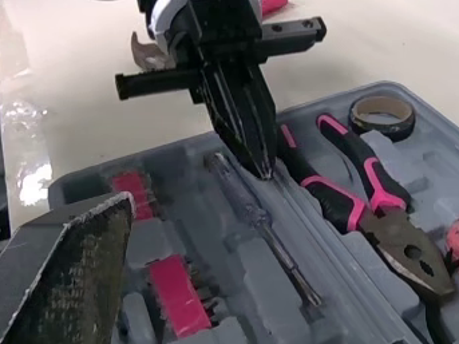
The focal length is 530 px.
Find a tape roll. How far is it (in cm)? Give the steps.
Pixel: (384, 115)
Endpoints: (351, 108), (414, 121)
Size in the image = √((414 − 351)² + (121 − 108)²) = 64 px
Real size ≈ 4.1 cm
Depth = focal length × real size ÷ size in the image = 530 × 4.1 ÷ 64 = 34.0 cm
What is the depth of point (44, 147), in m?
0.372
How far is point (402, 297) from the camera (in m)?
0.238
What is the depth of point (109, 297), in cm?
8.7
